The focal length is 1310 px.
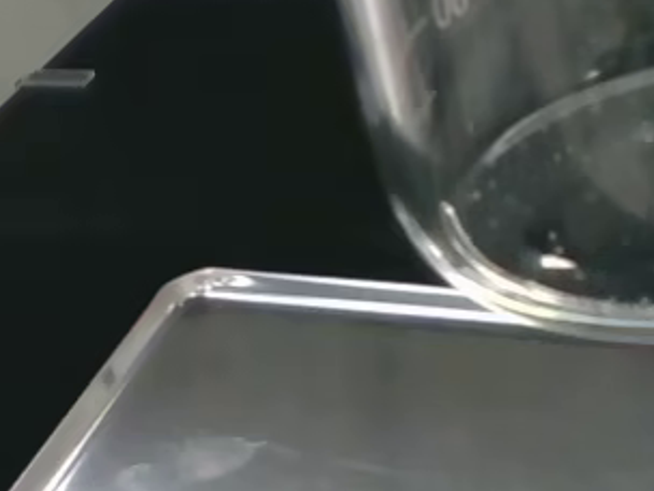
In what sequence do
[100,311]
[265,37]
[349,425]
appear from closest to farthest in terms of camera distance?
[349,425], [100,311], [265,37]

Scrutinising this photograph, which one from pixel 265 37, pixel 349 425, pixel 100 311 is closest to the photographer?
pixel 349 425

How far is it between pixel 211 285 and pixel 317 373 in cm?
6.4

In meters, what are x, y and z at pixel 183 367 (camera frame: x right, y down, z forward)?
(-0.044, 0.037, 0.401)

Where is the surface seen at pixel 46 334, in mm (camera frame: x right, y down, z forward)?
(-122, 39, 566)

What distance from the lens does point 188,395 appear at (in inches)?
15.25

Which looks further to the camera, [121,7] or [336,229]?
[121,7]

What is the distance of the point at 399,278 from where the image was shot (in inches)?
22.39

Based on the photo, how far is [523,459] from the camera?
0.347 metres

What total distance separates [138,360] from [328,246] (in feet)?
0.674

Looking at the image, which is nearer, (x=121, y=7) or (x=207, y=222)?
(x=207, y=222)

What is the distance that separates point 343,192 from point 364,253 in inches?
2.27

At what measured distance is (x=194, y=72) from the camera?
0.787 meters

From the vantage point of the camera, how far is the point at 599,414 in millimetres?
360

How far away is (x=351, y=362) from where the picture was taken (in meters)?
0.394

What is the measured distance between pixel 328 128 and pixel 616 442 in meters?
0.380

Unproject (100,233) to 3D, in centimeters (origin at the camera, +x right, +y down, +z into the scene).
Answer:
(-11.0, -0.6, 63.5)

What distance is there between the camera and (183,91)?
766 millimetres

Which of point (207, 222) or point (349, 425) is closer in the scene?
point (349, 425)

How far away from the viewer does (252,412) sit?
1.238 feet

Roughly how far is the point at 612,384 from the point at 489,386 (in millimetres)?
34

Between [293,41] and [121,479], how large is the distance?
490mm

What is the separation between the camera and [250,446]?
36.4 centimetres
